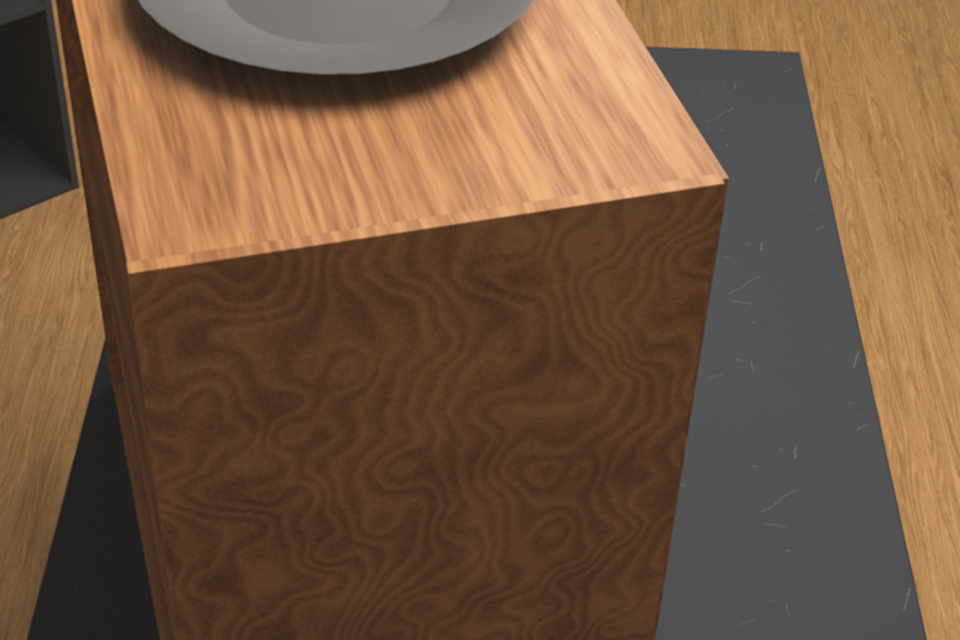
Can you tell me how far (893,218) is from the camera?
266.0 cm

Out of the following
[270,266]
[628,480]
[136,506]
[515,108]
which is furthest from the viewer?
[136,506]

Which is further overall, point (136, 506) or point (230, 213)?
point (136, 506)

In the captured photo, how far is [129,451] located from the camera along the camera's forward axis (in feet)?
4.54

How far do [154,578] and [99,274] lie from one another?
0.24m

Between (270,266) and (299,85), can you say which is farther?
(299,85)

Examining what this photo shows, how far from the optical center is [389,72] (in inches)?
32.57

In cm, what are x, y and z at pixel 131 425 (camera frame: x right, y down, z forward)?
(-27.9, 8.4, 140.5)

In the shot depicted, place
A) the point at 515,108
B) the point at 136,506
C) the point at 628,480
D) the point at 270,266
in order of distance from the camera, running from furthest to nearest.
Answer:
the point at 136,506 → the point at 628,480 → the point at 515,108 → the point at 270,266

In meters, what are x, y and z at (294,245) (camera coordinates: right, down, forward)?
(-0.077, -0.031, 0.729)

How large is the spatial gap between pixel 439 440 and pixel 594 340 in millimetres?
88

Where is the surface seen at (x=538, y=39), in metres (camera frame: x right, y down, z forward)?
(0.028, -0.136, 0.853)

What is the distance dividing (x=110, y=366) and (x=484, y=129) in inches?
27.95

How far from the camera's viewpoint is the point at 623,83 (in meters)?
0.83

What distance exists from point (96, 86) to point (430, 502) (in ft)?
0.83

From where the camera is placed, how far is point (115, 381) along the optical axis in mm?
1438

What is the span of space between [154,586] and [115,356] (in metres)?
0.22

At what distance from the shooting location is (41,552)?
2116mm

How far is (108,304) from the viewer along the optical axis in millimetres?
1383

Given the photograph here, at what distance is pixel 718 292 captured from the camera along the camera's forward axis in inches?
61.52

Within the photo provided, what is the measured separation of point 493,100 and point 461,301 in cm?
10.3

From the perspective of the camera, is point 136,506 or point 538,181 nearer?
point 538,181

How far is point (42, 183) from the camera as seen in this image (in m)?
2.64
